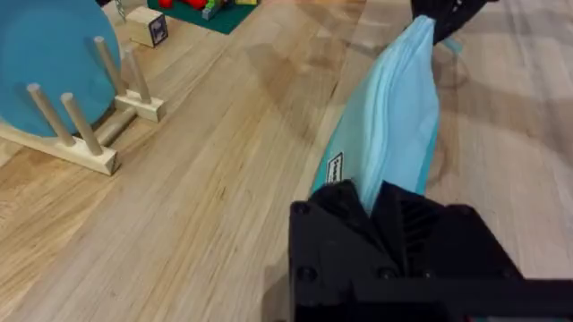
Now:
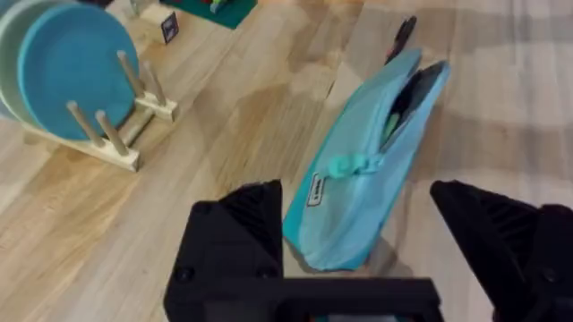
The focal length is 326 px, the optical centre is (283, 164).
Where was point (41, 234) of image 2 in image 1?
out of view
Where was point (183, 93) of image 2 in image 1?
[171, 93]
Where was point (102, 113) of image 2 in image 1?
[69, 95]
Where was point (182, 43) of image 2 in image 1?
[171, 47]
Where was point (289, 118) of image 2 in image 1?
[290, 118]
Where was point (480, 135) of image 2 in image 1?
[502, 134]
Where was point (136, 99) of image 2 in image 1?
[117, 97]
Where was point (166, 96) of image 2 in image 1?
[151, 94]
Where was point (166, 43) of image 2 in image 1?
[154, 46]
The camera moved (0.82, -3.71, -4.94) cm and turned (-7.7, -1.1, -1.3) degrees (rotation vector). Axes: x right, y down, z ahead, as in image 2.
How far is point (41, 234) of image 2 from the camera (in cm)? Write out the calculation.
Same point in image 1: out of view, so can't triangulate
Estimated depth ≈ 27.9 cm
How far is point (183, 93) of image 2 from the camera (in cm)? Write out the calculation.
Same point in image 1: (171, 93)
Lens distortion: small
With the camera's turn undone = (171, 93) rotated by (7.7, 1.1, 1.3) degrees = (176, 43)
Disparity in y = 43 - 93 = -50 px
Pixels from centre = 43 - 164 = -121 px
Depth = (focal length * move down - pixels from centre * move ahead) / disparity = (326 * (-3.71) - (-121) * (-4.94)) / (-50) = (-1209.46 - 597.74) / (-50) = -1807.2 / (-50) = 36.1 cm
